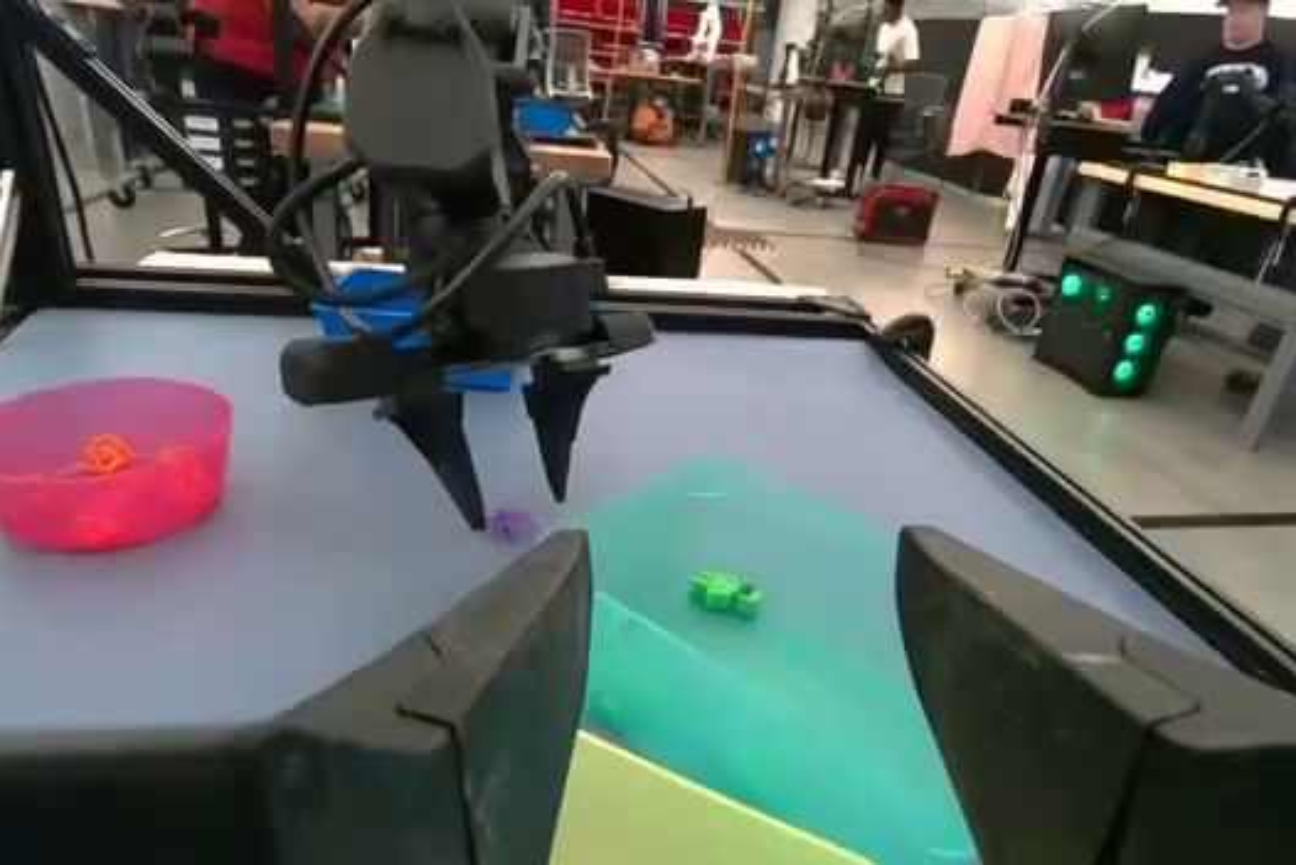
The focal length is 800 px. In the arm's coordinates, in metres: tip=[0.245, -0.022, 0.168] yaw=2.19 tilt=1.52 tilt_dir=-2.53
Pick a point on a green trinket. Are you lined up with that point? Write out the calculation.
Green trinket: pixel (725, 592)
Going straight down, the gripper lands: below the picture
Error right in the picture ≈ 0.035 m
Error up in the picture ≈ 0.229 m
Picture right, in the arm's axes = (cos(yaw), sin(yaw)) = (cos(2.19), sin(2.19)) = (-0.580, 0.814)
Picture up, in the arm's axes = (-sin(yaw), cos(yaw)) = (-0.814, -0.580)
Move = error right * picture right + error up * picture up = 0.035 * (-0.580, 0.814) + 0.229 * (-0.814, -0.580) = (-0.207, -0.104) m
Goal = tip + move = (0.245, -0.022) + (-0.207, -0.104) = (0.038, -0.126) m
Length of the move = sqrt((-0.207)^2 + (-0.104)^2) = 0.232 m
Lined up (within 0.02 m)? 0.232 >= 0.02, so no
